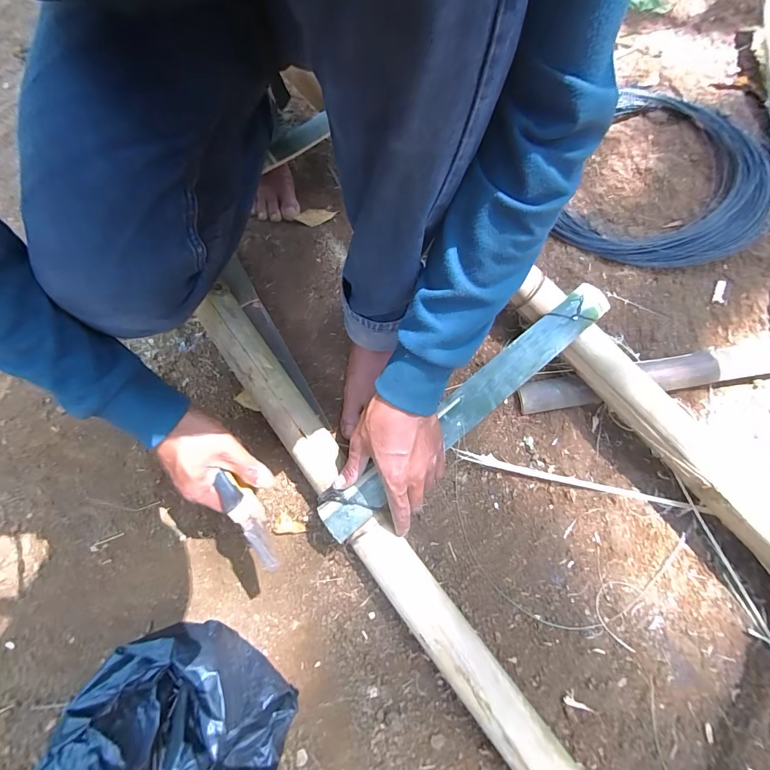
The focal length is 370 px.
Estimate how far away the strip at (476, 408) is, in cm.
41.5
